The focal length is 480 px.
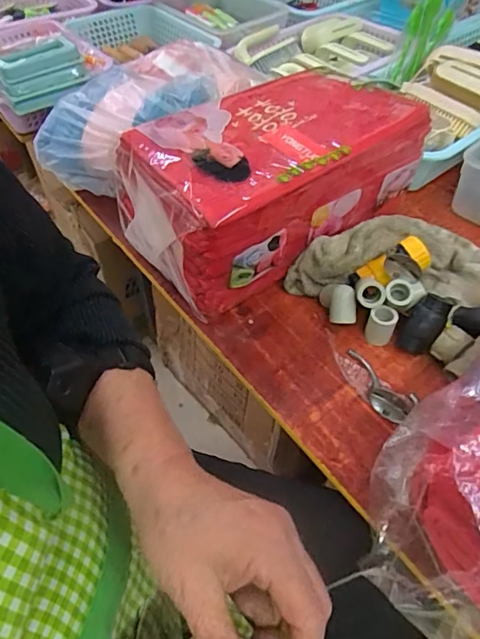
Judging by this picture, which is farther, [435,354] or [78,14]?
[78,14]

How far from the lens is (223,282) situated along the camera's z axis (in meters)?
0.49

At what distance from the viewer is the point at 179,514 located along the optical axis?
0.834 ft

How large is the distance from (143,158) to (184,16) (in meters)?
0.70

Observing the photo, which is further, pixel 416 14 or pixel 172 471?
pixel 416 14

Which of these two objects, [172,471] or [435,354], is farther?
[435,354]

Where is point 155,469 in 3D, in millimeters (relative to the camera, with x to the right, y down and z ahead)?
(-49, 85, 275)

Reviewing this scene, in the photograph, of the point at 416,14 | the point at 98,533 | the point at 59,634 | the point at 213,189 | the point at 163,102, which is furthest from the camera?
the point at 416,14

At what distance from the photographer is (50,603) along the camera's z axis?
255mm

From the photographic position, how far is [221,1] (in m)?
1.11

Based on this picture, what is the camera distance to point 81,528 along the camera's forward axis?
0.29 m

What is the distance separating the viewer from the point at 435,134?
623mm

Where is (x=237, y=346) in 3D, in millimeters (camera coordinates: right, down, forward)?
(-3, 28, 511)

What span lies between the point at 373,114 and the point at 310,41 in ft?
1.41

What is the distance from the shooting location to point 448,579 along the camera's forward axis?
29.3 cm

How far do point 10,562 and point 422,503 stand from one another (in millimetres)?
268

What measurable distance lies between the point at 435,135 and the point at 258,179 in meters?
0.31

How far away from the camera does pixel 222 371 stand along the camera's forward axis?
0.80 metres

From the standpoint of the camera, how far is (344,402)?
0.47 m

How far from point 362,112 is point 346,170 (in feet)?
0.28

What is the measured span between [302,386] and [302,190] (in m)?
0.20

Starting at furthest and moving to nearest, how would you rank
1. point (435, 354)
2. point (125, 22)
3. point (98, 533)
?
point (125, 22)
point (435, 354)
point (98, 533)

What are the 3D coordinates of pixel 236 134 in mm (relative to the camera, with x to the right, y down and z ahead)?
(-4, -200, 505)
